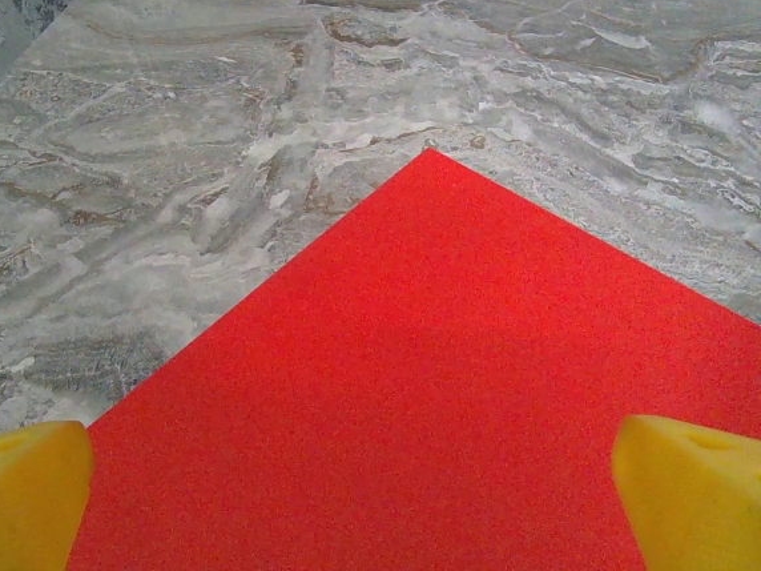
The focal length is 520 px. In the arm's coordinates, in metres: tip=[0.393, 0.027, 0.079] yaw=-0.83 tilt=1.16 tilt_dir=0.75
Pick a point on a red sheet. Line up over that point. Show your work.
Red sheet: pixel (410, 401)
Going straight down, the gripper lands at: (354, 531)
Gap right in the image ~ 0.017 m
Gap up in the image ~ 0.037 m
Image right, in the arm's axes = (cos(yaw), sin(yaw)) = (cos(-0.83), sin(-0.83)) = (0.675, -0.738)
Image up, in the arm's axes = (-sin(yaw), cos(yaw)) = (0.738, 0.675)
Move = gap right * image right + gap up * image up = 0.017 * (0.675, -0.738) + 0.037 * (0.738, 0.675) = (0.039, 0.012) m
Goal = tip + move = (0.393, 0.027) + (0.039, 0.012) = (0.432, 0.039) m
Distance to move = sqrt(0.039**2 + 0.012**2) = 0.041 m
Already lined up (within 0.02 m)? 0.041 >= 0.02, so no
